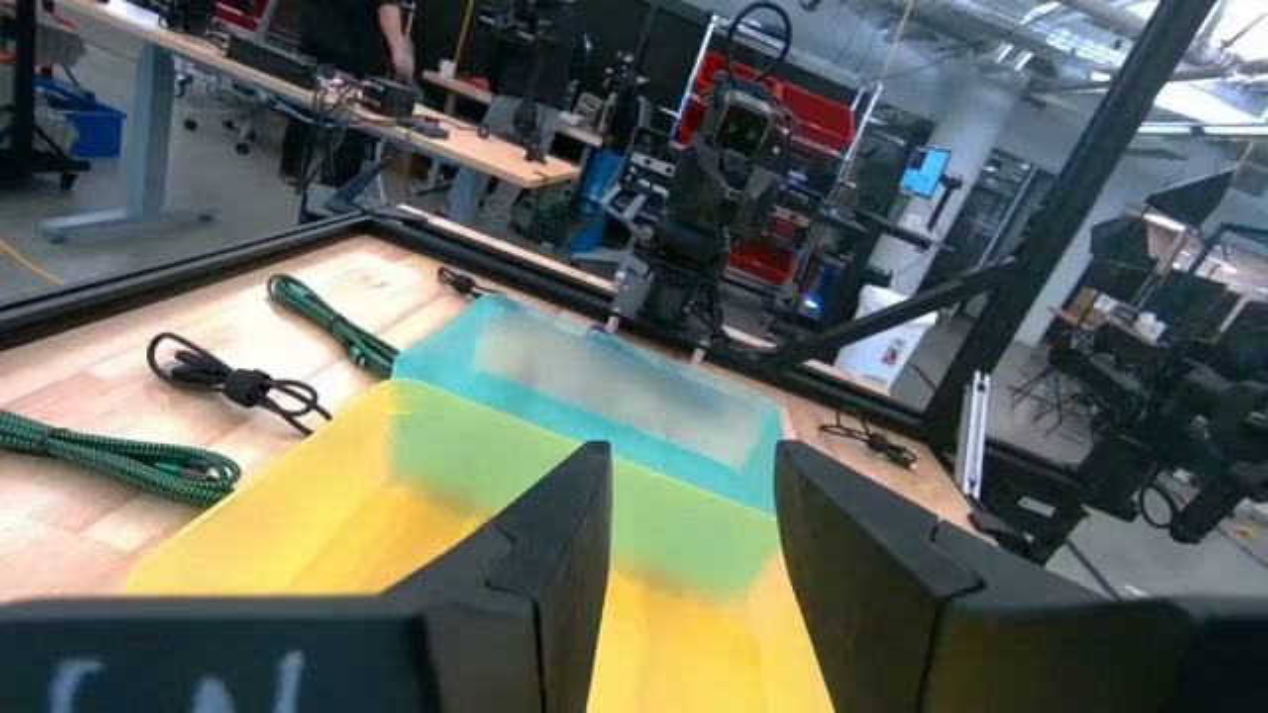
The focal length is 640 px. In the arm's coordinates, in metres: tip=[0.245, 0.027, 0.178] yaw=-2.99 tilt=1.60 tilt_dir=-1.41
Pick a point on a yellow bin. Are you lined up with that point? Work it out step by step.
Yellow bin: pixel (424, 458)
Going straight down, the gripper lands: below the picture
Error right in the picture ≈ -0.086 m
Error up in the picture ≈ 0.228 m
Picture right, in the arm's axes = (cos(yaw), sin(yaw)) = (cos(-2.99), sin(-2.99)) = (-0.989, -0.151)
Picture up, in the arm's axes = (-sin(yaw), cos(yaw)) = (0.151, -0.989)
Move = error right · picture right + error up · picture up = -0.086 · (-0.989, -0.151) + 0.228 · (0.151, -0.989) = (0.119, -0.213) m
Goal = tip + move = (0.245, 0.027) + (0.119, -0.213) = (0.364, -0.186) m
Distance to move = √(0.119² + (-0.213)²) = 0.244 m
Lined up (within 0.02 m)? 0.244 ≥ 0.02, so no
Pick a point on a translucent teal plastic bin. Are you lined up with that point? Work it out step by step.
Translucent teal plastic bin: pixel (535, 365)
Going straight down, the gripper lands: below the picture
Error right in the picture ≈ -0.053 m
Error up in the picture ≈ 0.415 m
Picture right, in the arm's axes = (cos(yaw), sin(yaw)) = (cos(-2.99), sin(-2.99)) = (-0.989, -0.151)
Picture up, in the arm's axes = (-sin(yaw), cos(yaw)) = (0.151, -0.989)
Move = error right · picture right + error up · picture up = -0.053 · (-0.989, -0.151) + 0.415 · (0.151, -0.989) = (0.115, -0.402) m
Goal = tip + move = (0.245, 0.027) + (0.115, -0.402) = (0.360, -0.375) m
Distance to move = √(0.115² + (-0.402)²) = 0.418 m
Lined up (within 0.02 m)? 0.418 ≥ 0.02, so no
